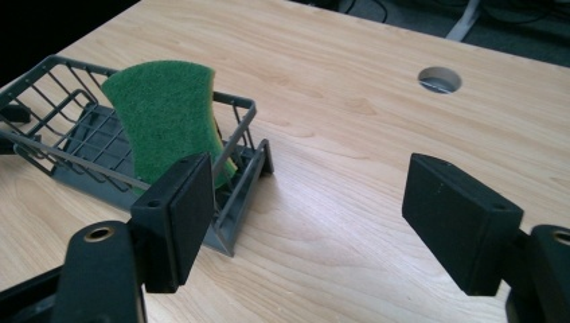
Q: What's the camera depth reading for the basket at pixel column 41, row 144? Spell it out.
A: twenty-three centimetres
Q: Estimate, in the real 3D scene, the distance from the basket at pixel column 41, row 144 to the sponge at pixel column 164, row 121. Spell it out.
A: eleven centimetres
Q: How far away does the sponge at pixel column 164, row 121 sit from the point where this was shot? Spell it out.
A: twenty-one centimetres
Q: Less than 9 centimetres from the camera: is that where the spot at pixel column 175, row 156 is?
A: no
Q: What's the distance from my viewpoint to the spot at pixel column 276, row 193? Spell it out.
A: twenty-nine centimetres
Q: Next, the distance between the spot at pixel column 175, row 156 and the spot at pixel column 226, row 158. Spell it out.
A: four centimetres
Q: What depth would a depth sensor at the camera report for the spot at pixel column 272, row 259? Spell it out.
A: twenty-five centimetres
Q: Estimate how far from the lens the spot at pixel column 467, row 104 is. Spell it out.
A: thirty-three centimetres
